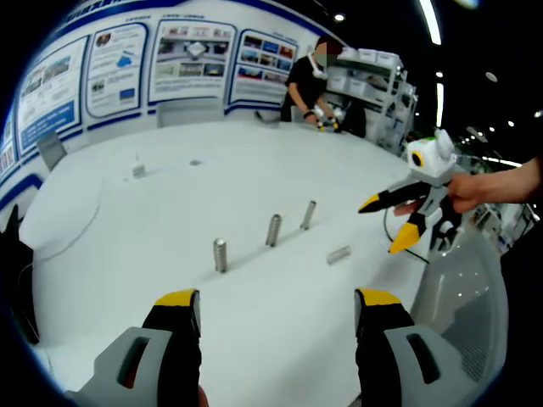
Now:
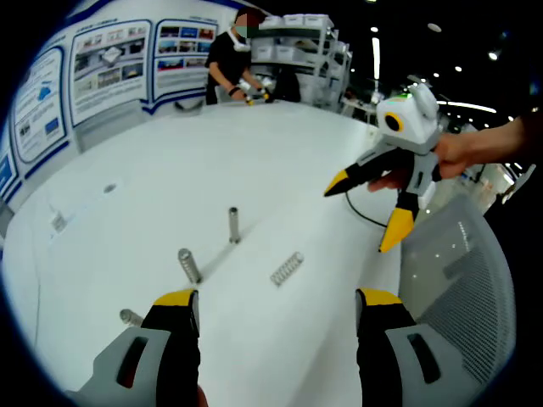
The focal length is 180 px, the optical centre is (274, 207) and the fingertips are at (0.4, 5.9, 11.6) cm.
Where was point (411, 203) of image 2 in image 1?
[419, 221]
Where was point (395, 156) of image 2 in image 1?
[418, 188]
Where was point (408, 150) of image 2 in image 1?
[427, 183]
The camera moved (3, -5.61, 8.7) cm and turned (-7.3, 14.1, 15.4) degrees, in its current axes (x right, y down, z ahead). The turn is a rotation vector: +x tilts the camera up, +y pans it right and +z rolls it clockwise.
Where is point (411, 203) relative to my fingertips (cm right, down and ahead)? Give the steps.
Same point in image 1: (419, 221)
Lens distortion: too large to triangulate
Estimated depth ≈ 14.0 cm
Right of the camera ≈ 13.4 cm
Down from the camera ≈ -0.4 cm
From the fingertips = (right, down, depth) - fingertips = (13.4, -0.4, 14.0) - (0.4, 5.9, 11.6) = (13.0, -6.3, 2.4) cm
If I closed now, would that point be between the fingertips? no
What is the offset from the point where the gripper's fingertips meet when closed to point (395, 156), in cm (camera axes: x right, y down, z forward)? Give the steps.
Same point in image 1: (418, 188)
Lens distortion: too large to triangulate
Estimated depth ≈ 19.7 cm
Right of the camera ≈ 16.4 cm
Down from the camera ≈ -6.9 cm
From the fingertips = (right, down, depth) - fingertips = (16.4, -6.9, 19.7) - (0.4, 5.9, 11.6) = (16.0, -12.8, 8.1) cm
If I closed now, would that point be between the fingertips? no
